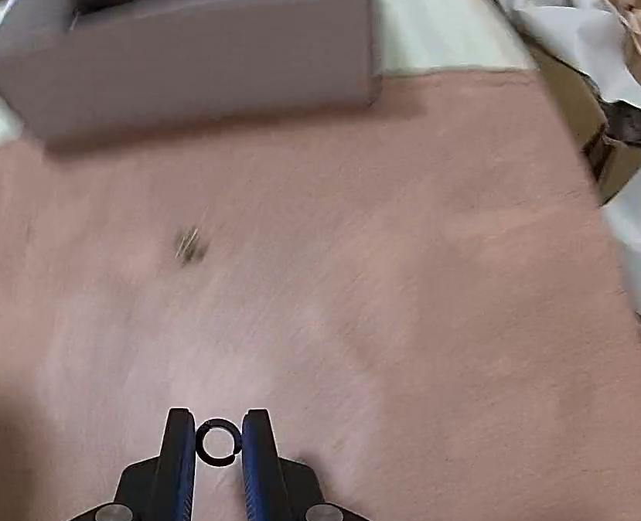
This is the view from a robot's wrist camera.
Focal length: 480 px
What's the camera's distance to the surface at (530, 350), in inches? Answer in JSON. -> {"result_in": 6.5}
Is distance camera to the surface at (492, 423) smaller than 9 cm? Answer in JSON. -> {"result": false}
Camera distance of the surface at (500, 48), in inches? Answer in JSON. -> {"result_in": 9.5}
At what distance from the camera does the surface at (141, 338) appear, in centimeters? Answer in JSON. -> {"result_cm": 17.2}
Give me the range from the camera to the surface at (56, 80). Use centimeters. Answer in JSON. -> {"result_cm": 18.5}
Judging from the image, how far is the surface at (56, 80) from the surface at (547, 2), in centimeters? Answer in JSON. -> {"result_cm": 78.5}
